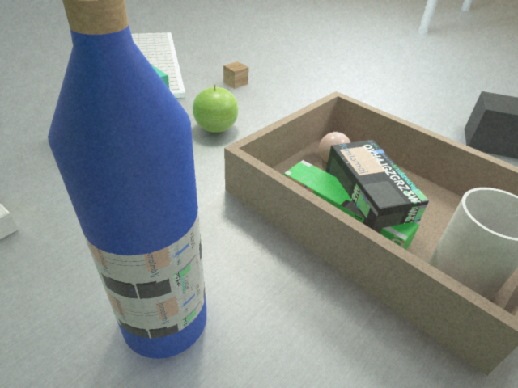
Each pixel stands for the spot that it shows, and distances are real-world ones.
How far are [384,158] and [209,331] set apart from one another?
0.309 meters

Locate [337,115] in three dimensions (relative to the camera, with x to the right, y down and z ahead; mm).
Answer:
(137, -137, 659)

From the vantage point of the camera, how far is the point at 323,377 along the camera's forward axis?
1.172ft

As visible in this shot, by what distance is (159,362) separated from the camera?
1.186ft

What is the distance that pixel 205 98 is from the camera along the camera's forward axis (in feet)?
2.054

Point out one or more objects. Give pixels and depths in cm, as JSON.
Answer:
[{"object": "cube", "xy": [235, 74], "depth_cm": 79.0}, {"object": "box", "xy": [375, 184], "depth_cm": 45.6}]

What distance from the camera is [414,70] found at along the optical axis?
928 mm

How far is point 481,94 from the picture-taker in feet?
2.175

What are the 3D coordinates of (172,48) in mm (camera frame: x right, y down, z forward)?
(-214, -362, 932)

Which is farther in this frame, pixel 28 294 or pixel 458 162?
pixel 458 162

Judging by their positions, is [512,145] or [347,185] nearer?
[347,185]

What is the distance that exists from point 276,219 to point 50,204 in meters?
0.311

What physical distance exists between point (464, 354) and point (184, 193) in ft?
1.059

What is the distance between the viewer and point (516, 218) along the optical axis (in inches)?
15.90

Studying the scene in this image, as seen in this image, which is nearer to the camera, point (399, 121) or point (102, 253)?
point (102, 253)

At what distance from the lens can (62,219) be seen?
1.632ft

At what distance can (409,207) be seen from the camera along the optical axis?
437mm

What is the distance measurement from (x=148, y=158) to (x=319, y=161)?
0.433m
